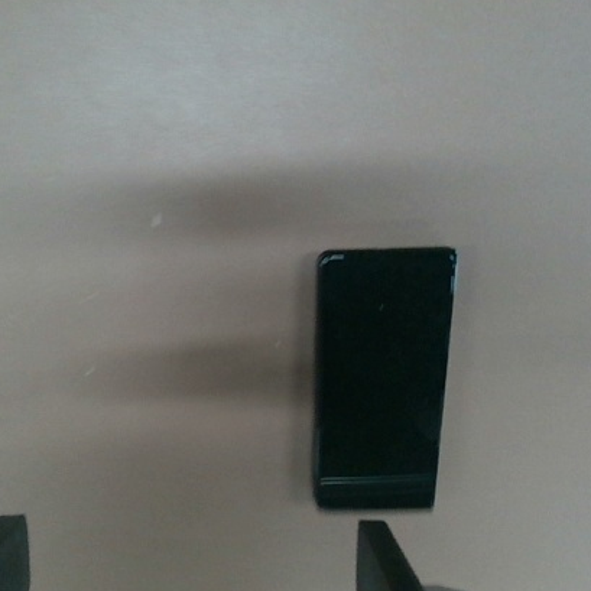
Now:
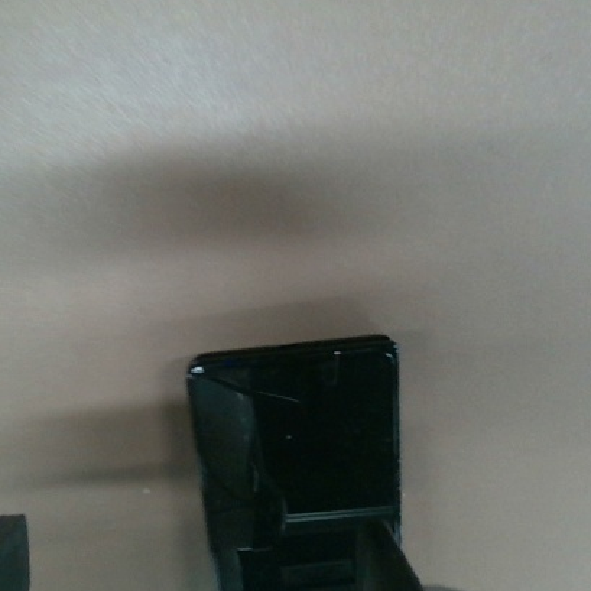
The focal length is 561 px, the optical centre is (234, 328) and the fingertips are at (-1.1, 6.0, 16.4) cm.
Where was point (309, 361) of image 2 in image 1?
[398, 260]
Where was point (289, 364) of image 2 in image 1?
[385, 261]
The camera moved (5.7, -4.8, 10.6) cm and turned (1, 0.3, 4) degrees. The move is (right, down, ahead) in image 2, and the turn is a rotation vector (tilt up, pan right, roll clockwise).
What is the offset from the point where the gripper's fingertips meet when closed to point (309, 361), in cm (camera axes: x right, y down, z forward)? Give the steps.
Same point in image 1: (398, 260)
Lens distortion: small
With the camera's turn undone = (398, 260) rotated by (-1, -0.3, -4) degrees = (390, 259)
Parallax in y = 259 − 361 = -102 px
Pixels from centre = 259 − 328 = -69 px
Depth = (focal length × move down − pixels from centre × move ahead) ÷ parallax = (561 × (-4.8) − (-69) × 10.6) ÷ (-102) = (-2692.8 − (-731.4)) ÷ (-102) = -1961.4 ÷ (-102) = 19.2 cm
Right of the camera = (x − centre x) × depth ÷ focal length = (309 − 234) × 19.2 ÷ 561 = 2.6 cm
Down from the camera = (y − centre y) × depth ÷ focal length = (361 − 328) × 19.2 ÷ 561 = 1.1 cm
Offset = (right, down, depth) − fingertips = (2.6, 1.1, 19.2) − (-1.1, 6.0, 16.4) = (3.7, -4.9, 2.8) cm
If I closed now, would that point be between the fingertips? no
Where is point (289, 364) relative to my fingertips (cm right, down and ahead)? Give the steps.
Same point in image 1: (385, 261)
Lens distortion: small
With the camera's turn undone = (385, 261) rotated by (-1, -0.3, -4) degrees = (377, 261)
Parallax in y = 261 − 364 = -103 px
Pixels from centre = 261 − 328 = -67 px
Depth = (focal length × move down − pixels from centre × move ahead) ÷ parallax = (561 × (-4.8) − (-67) × 10.6) ÷ (-103) = (-2692.8 − (-710.2)) ÷ (-103) = -1982.6 ÷ (-103) = 19.2 cm
Right of the camera = (x − centre x) × depth ÷ focal length = (289 − 234) × 19.2 ÷ 561 = 1.9 cm
Down from the camera = (y − centre y) × depth ÷ focal length = (364 − 328) × 19.2 ÷ 561 = 1.2 cm
Offset = (right, down, depth) − fingertips = (1.9, 1.2, 19.2) − (-1.1, 6.0, 16.4) = (3.0, -4.8, 2.8) cm
If I closed now, would that point be between the fingertips? no
